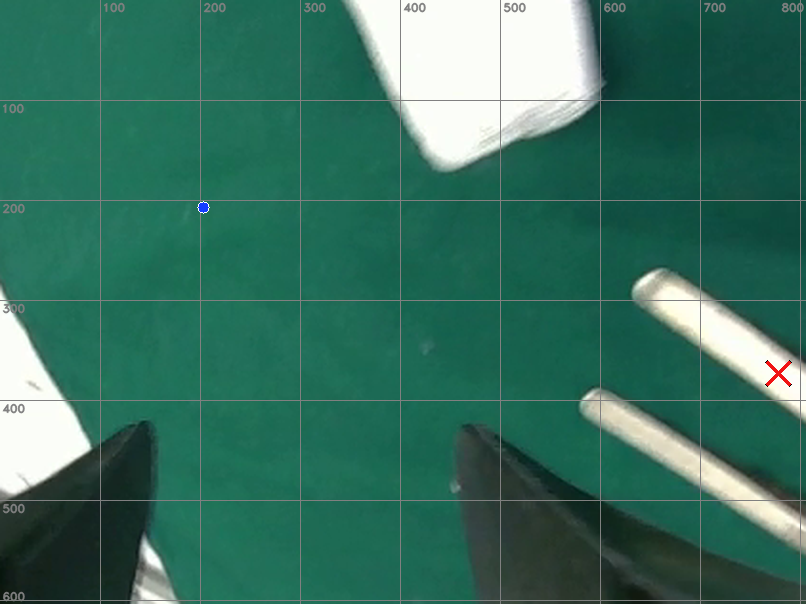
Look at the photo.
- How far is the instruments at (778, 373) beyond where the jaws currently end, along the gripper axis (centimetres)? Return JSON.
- {"answer_cm": 2.5}
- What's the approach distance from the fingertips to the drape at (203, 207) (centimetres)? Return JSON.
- {"answer_cm": 11.3}
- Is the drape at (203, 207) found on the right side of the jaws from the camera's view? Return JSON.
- {"answer": false}
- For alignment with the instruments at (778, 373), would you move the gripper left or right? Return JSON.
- {"answer": "right"}
